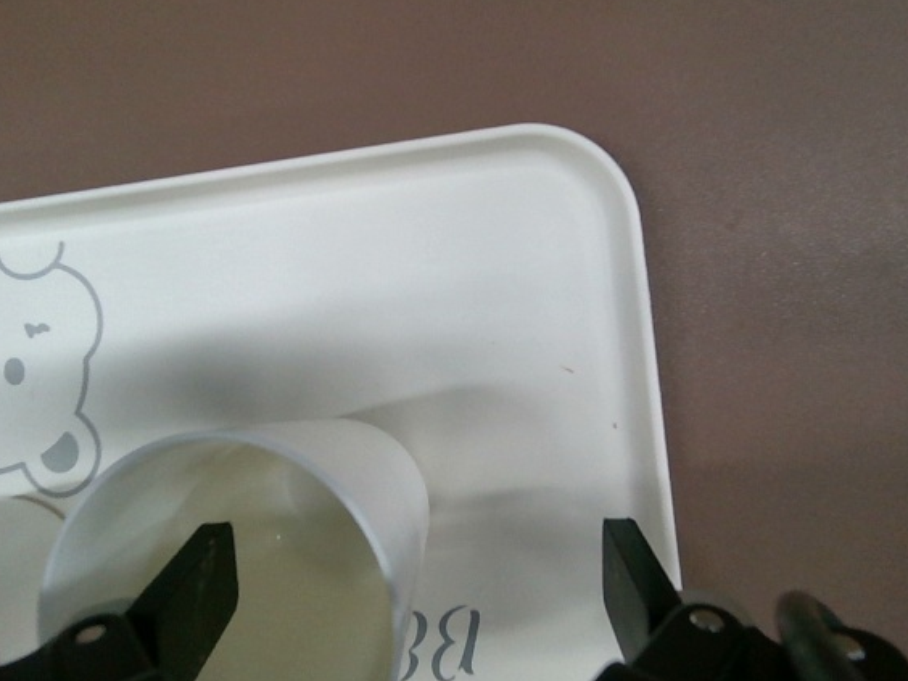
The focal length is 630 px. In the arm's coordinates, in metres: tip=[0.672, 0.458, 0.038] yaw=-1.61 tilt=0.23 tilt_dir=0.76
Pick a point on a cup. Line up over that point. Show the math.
Cup: at (329, 614)
Where the gripper would land: (418, 530)
Error right in the image ≈ -0.034 m
Error up in the image ≈ -0.034 m
Image right, in the arm's axes = (cos(yaw), sin(yaw)) = (cos(-1.61), sin(-1.61)) = (-0.039, -0.999)
Image up, in the arm's axes = (-sin(yaw), cos(yaw)) = (0.999, -0.039)
Move = error right · image right + error up · image up = -0.034 · (-0.039, -0.999) + (-0.034) · (0.999, -0.039) = (-0.033, 0.035) m
Goal = tip + move = (0.672, 0.458) + (-0.033, 0.035) = (0.639, 0.493) m
Length of the move = √((-0.033)² + 0.035²) = 0.048 m
Lined up to begin with (within 0.02 m)? 0.048 ≥ 0.02, so no
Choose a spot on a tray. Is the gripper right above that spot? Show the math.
Tray: at (443, 292)
Where the gripper would land: (418, 530)
Error right in the image ≈ 0.000 m
Error up in the image ≈ 0.065 m
Image right, in the arm's axes = (cos(yaw), sin(yaw)) = (cos(-1.61), sin(-1.61)) = (-0.039, -0.999)
Image up, in the arm's axes = (-sin(yaw), cos(yaw)) = (0.999, -0.039)
Move = error right · image right + error up · image up = 0.000 · (-0.039, -0.999) + 0.065 · (0.999, -0.039) = (0.065, -0.003) m
Goal = tip + move = (0.672, 0.458) + (0.065, -0.003) = (0.737, 0.455) m
Length of the move = √(0.065² + (-0.003)²) = 0.065 m
Lined up (within 0.02 m)? 0.065 ≥ 0.02, so no
